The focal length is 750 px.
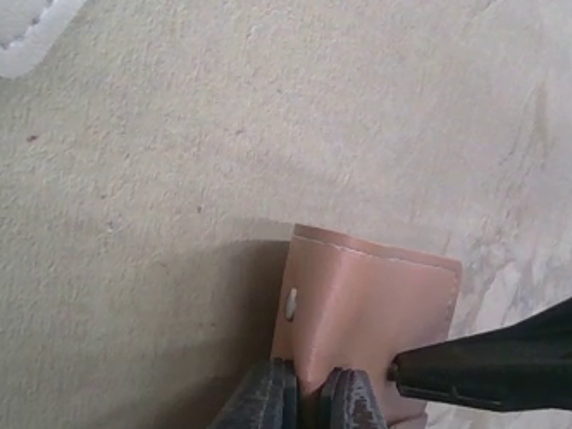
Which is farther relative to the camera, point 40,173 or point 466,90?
point 466,90

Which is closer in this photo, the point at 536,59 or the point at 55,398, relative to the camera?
the point at 55,398

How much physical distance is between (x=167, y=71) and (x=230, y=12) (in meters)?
0.021

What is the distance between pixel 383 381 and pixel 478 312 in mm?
126

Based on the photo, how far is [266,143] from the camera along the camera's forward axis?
0.564ft

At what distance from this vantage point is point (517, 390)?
141mm

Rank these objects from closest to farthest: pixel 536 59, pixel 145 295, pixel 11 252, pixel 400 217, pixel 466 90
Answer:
pixel 11 252 < pixel 145 295 < pixel 400 217 < pixel 466 90 < pixel 536 59

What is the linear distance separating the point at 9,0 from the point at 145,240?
6.4 centimetres

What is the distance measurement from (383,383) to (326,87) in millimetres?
75

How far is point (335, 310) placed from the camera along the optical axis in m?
0.136

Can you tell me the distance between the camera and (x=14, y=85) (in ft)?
0.411

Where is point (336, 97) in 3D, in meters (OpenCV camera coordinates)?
(0.013, -0.029, 0.190)

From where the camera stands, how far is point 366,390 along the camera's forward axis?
125 millimetres

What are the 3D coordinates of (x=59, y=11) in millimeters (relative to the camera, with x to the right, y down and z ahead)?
(-28, -26, 98)

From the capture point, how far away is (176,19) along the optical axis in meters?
0.149

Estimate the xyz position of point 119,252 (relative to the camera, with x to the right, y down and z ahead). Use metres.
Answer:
(-0.031, 0.007, 0.144)

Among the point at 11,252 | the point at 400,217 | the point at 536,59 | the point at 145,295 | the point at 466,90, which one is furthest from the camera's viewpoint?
the point at 536,59

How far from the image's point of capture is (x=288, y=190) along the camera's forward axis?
0.180 metres

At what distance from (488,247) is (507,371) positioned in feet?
0.432

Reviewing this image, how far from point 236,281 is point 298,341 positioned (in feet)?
0.124

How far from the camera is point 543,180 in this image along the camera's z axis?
0.302m

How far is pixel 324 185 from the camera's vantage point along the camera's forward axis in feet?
0.624

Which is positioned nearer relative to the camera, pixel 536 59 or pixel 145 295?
pixel 145 295
